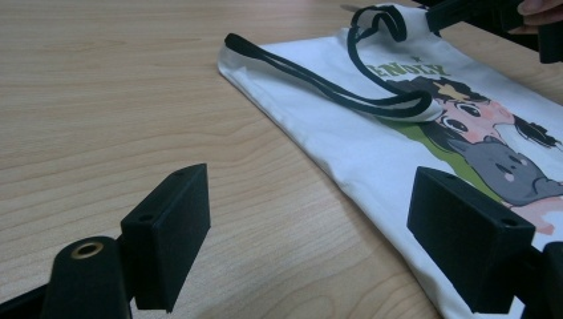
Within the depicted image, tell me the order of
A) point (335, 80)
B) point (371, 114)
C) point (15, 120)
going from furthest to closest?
point (335, 80), point (371, 114), point (15, 120)

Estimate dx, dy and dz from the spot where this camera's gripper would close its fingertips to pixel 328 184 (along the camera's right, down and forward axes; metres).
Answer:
(0.019, 0.007, 0.061)

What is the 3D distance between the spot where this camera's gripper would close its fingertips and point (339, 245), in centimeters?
5.0

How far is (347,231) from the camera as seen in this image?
0.150 meters

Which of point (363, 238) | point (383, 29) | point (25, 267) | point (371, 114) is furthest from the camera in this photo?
point (383, 29)

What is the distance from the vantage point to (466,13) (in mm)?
307

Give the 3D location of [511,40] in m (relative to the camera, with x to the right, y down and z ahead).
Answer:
(0.445, -0.231, 0.552)

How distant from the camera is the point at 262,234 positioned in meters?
0.141

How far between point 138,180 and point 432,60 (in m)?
0.371

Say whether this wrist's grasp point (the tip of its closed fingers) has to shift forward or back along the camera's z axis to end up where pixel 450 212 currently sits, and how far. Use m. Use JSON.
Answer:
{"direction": "back", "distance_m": 0.034}

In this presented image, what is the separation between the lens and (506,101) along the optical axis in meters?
0.306

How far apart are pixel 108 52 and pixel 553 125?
16.67 inches

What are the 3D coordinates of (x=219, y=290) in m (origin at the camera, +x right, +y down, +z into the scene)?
(-0.025, 0.054, 0.118)

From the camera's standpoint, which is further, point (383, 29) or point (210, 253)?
point (383, 29)

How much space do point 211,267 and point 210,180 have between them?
52mm

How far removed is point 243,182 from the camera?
0.538 ft

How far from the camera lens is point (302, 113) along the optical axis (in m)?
0.220

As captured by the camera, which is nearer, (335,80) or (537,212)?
(537,212)

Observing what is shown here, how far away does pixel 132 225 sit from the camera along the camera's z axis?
0.063 meters

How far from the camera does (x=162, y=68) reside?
245mm

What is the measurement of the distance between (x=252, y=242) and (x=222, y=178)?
0.144 ft

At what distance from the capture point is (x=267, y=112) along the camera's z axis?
21.6 centimetres

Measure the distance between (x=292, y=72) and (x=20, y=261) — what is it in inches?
8.32

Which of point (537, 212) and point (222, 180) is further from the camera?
point (537, 212)

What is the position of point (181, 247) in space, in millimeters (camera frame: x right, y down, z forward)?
(-27, 23, 76)

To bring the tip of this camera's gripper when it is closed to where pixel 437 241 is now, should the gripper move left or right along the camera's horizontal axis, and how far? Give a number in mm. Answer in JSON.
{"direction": "right", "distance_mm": 37}

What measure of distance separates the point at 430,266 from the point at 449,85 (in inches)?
9.81
